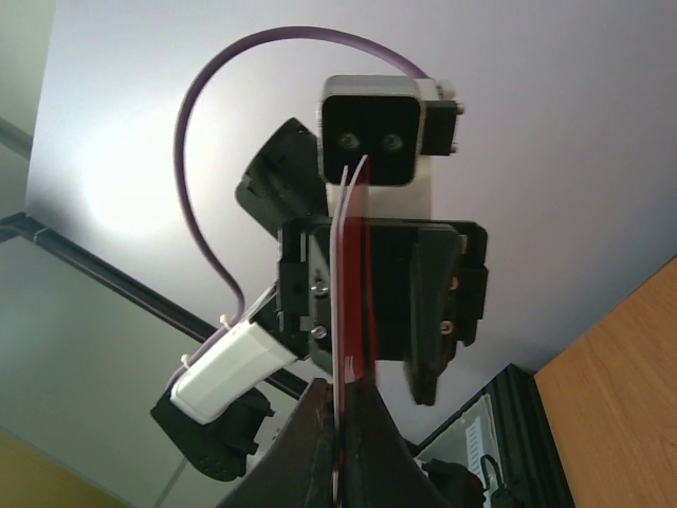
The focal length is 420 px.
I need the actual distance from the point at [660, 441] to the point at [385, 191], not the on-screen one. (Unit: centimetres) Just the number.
41.4
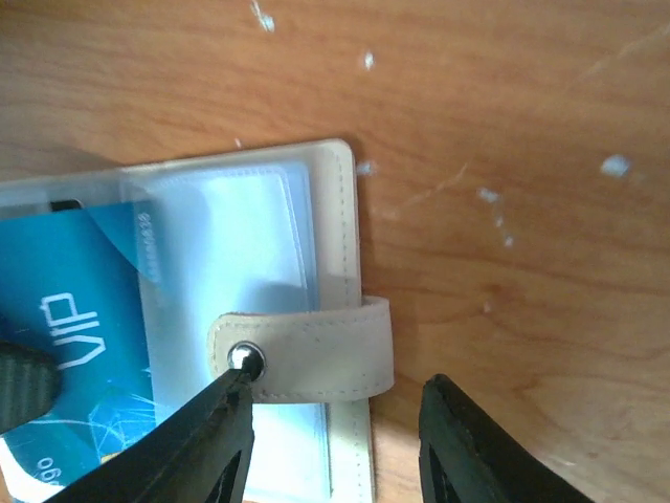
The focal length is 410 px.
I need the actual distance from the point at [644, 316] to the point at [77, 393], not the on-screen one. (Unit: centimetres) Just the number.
14.7
